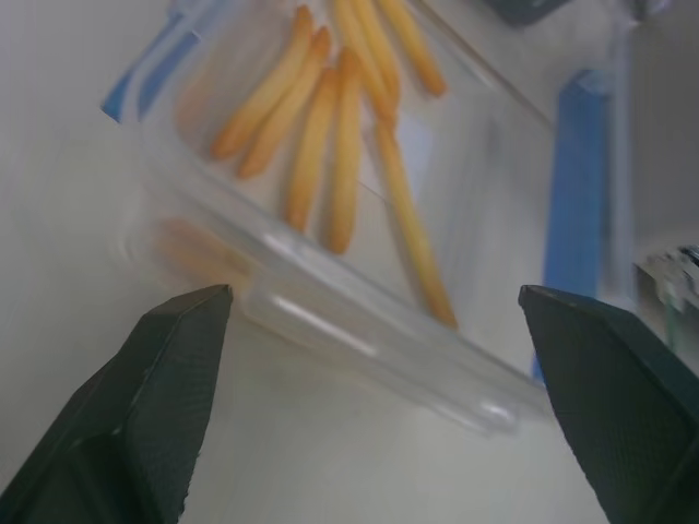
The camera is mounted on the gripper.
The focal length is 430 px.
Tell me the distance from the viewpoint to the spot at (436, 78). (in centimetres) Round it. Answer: 21 centimetres.
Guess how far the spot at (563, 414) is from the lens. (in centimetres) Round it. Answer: 8 centimetres.
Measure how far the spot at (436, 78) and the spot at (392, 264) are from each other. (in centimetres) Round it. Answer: 10 centimetres.
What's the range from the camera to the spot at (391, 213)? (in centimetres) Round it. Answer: 17 centimetres.
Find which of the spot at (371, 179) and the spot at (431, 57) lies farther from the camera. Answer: The spot at (431, 57).
